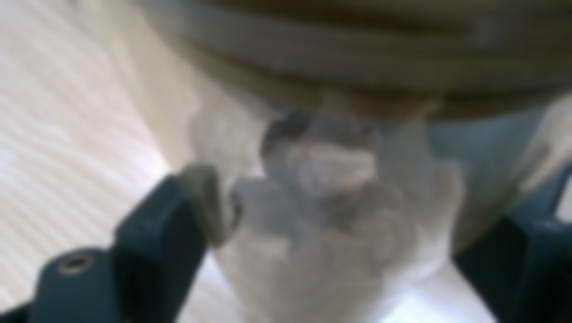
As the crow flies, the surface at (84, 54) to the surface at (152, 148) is 11 cm.
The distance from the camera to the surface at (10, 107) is 24 cm.
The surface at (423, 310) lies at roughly 17 cm from the camera.
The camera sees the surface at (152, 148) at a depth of 22 cm.
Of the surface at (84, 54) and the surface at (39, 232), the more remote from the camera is the surface at (84, 54).
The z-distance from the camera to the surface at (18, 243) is 19 cm.
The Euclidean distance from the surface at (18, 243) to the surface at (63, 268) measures 16 cm.
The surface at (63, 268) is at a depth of 6 cm.
